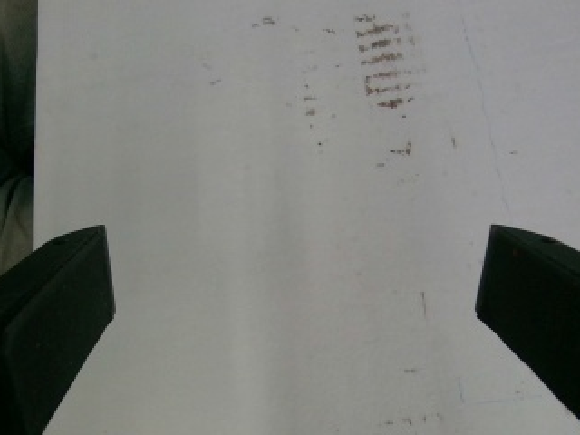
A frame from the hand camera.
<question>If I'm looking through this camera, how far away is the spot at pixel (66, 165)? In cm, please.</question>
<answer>24.5 centimeters</answer>
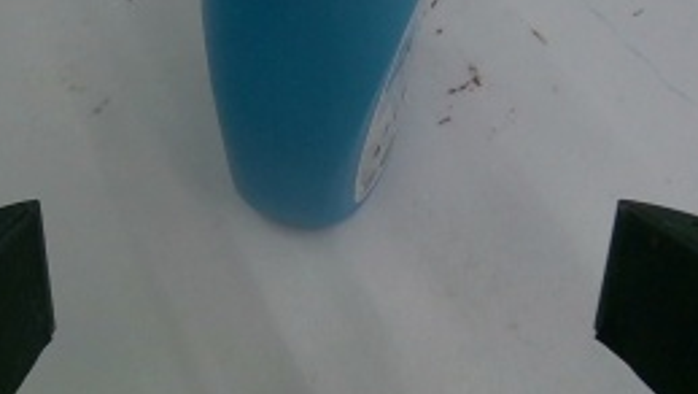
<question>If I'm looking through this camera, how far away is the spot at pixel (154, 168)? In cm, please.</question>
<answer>19.6 centimeters</answer>
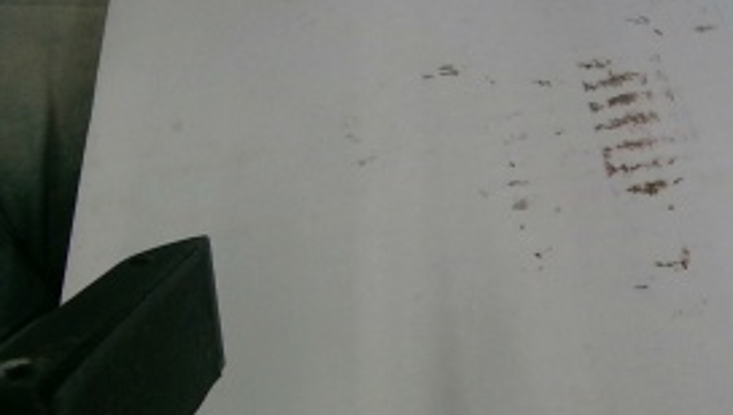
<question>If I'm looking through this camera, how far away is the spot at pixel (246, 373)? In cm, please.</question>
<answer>22.0 centimeters</answer>
